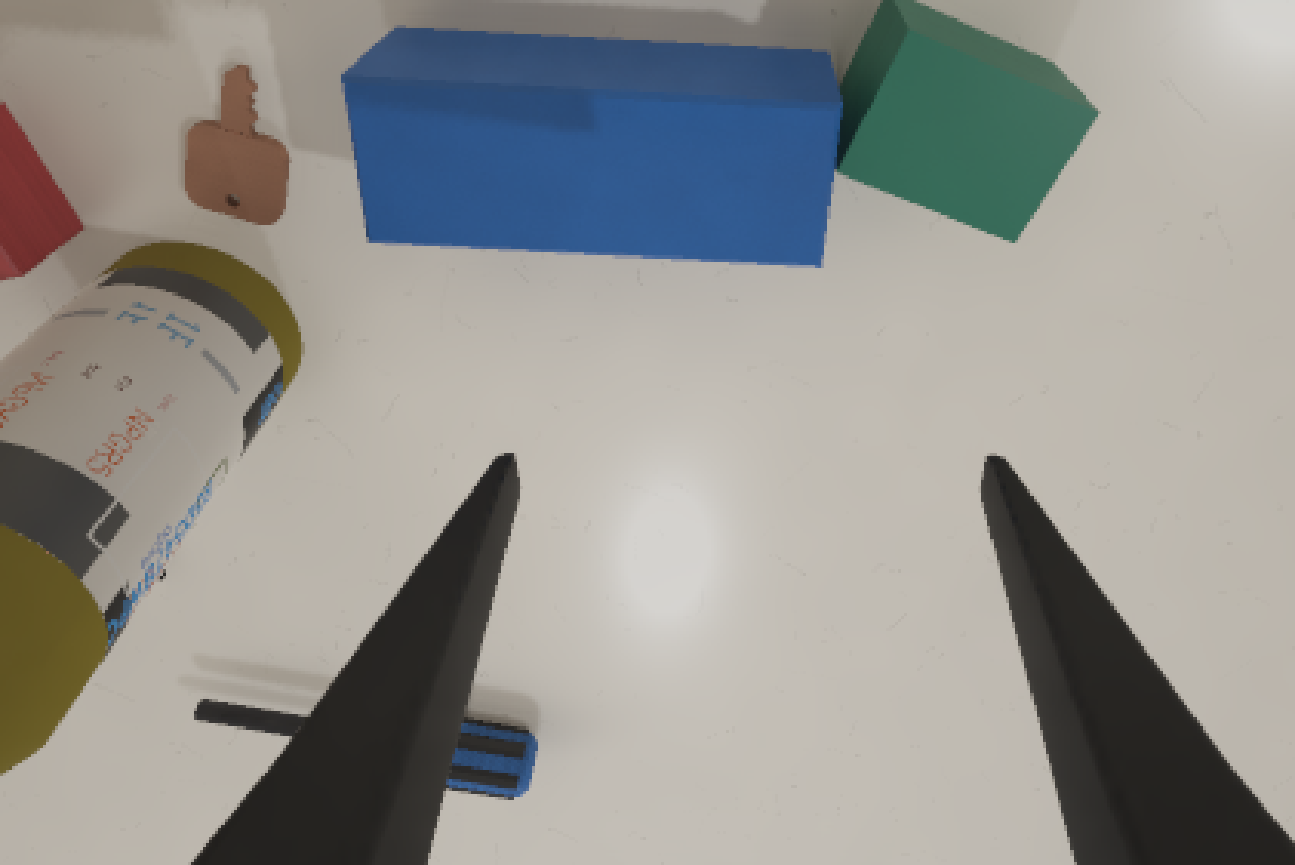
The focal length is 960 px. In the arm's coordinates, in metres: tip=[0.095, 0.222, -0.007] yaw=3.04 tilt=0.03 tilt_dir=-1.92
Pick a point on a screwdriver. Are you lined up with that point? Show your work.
Screwdriver: pixel (478, 761)
Going straight down, the gripper lands at: (745, 205)
Offset right in the image ~ -0.105 m
Offset up in the image ~ -0.247 m
Image right, in the arm's axes = (cos(yaw), sin(yaw)) = (cos(3.04), sin(3.04)) = (-0.995, 0.101)
Image up, in the arm's axes = (-sin(yaw), cos(yaw)) = (-0.101, -0.995)
Move = offset right * image right + offset up * image up = -0.105 * (-0.995, 0.101) + (-0.247) * (-0.101, -0.995) = (0.129, 0.235) m
Target = tip + move = (0.095, 0.222) + (0.129, 0.235) = (0.224, 0.457) m
Distance to move = sqrt(0.129**2 + 0.235**2) = 0.268 m
Lined up (within 0.02 m)? 0.268 >= 0.02, so no
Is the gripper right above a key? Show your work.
Key: pixel (235, 158)
Going straight down, the gripper lands at: (745, 205)
Offset right in the image ~ -0.137 m
Offset up in the image ~ -0.003 m
Image right, in the arm's axes = (cos(yaw), sin(yaw)) = (cos(3.04), sin(3.04)) = (-0.995, 0.101)
Image up, in the arm's axes = (-sin(yaw), cos(yaw)) = (-0.101, -0.995)
Move = offset right * image right + offset up * image up = -0.137 * (-0.995, 0.101) + (-0.003) * (-0.101, -0.995) = (0.137, -0.011) m
Target = tip + move = (0.095, 0.222) + (0.137, -0.011) = (0.232, 0.211) m
Distance to move = sqrt(0.137**2 + (-0.011)**2) = 0.137 m
Lined up (within 0.02 m)? 0.137 >= 0.02, so no
